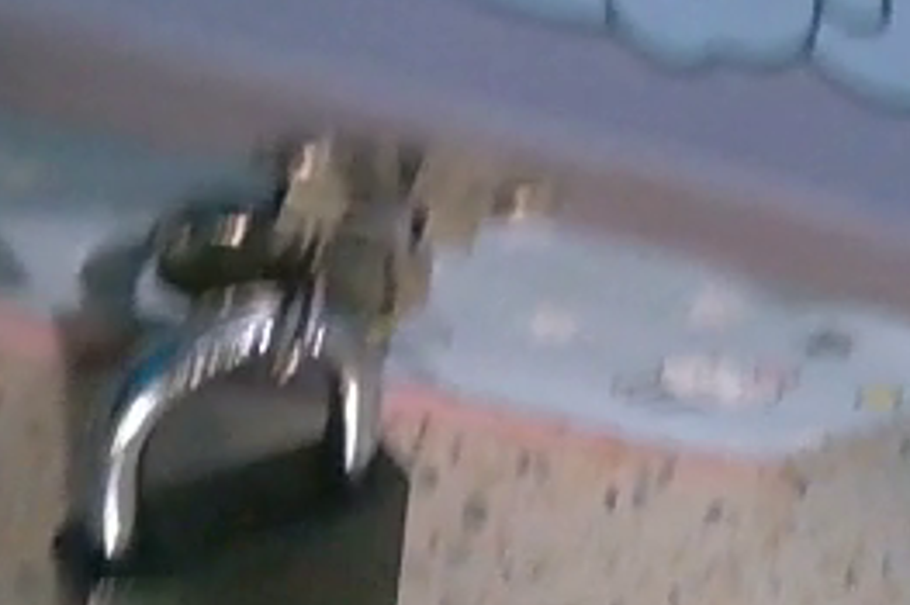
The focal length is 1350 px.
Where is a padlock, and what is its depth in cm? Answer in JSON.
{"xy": [226, 592], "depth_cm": 11.4}
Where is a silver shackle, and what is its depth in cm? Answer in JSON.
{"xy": [271, 326], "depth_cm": 10.5}
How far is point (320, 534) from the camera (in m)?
0.118
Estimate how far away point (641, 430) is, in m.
0.161
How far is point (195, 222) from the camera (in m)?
0.102
